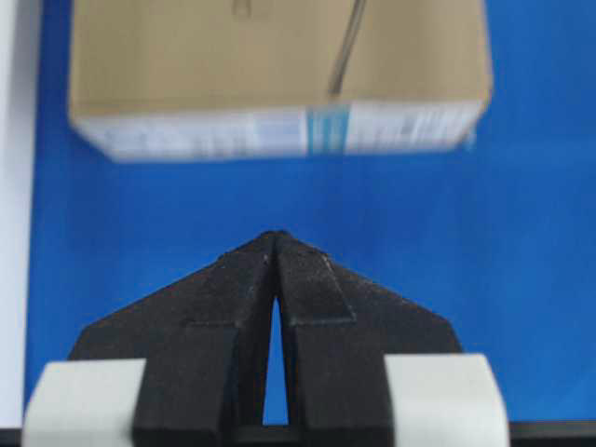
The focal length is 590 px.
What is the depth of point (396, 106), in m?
0.285
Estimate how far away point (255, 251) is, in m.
0.133
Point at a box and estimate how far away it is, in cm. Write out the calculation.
Position in the image: (278, 55)
Edges: (69, 81), (491, 81)
Size in the image = 491 - 69 = 422 px
Actual size ≈ 20.4 cm
Distance from the camera = focal length * actual size / size in the image = 590 * 20.4 / 422 = 28.5 cm
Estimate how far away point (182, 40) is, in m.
0.289
